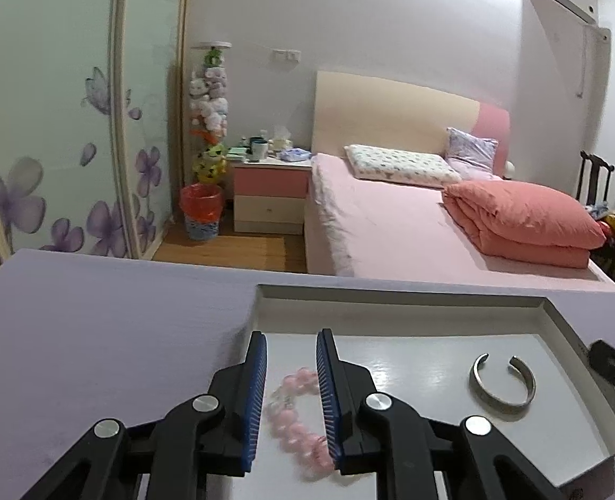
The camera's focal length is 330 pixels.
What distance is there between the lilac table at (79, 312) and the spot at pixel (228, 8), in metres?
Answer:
~2.12m
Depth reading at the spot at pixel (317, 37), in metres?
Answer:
~1.76m
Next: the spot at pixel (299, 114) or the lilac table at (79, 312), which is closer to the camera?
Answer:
the lilac table at (79, 312)
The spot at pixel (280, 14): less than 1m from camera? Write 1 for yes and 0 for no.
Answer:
0
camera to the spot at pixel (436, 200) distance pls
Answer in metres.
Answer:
~1.58m
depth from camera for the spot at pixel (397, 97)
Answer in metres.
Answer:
~1.91m
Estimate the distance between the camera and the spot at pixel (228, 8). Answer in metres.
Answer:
~1.62m
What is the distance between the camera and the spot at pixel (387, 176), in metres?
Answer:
~1.71m
